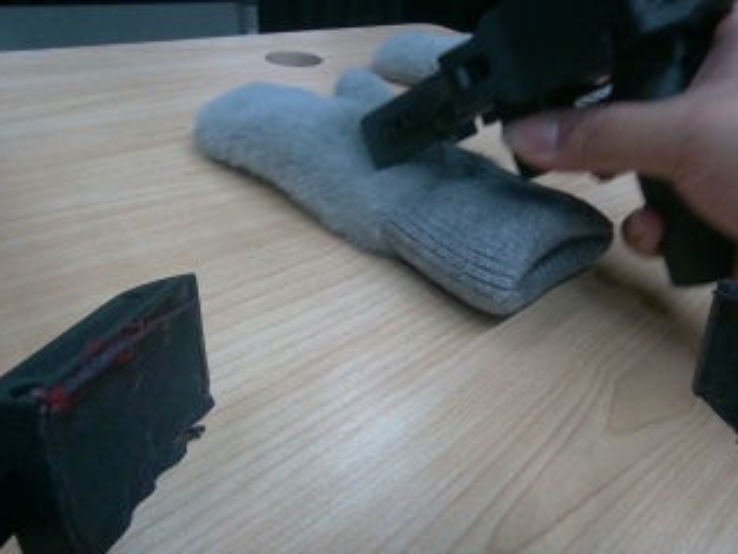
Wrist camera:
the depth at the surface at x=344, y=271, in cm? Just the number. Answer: 21.1
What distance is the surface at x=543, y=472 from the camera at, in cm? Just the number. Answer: 14.1
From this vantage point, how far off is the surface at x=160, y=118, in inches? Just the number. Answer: 12.7
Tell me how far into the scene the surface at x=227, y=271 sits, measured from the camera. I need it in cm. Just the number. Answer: 20.6
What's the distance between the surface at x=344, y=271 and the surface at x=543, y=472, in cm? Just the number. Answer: 11.0
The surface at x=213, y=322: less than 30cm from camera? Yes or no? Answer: yes
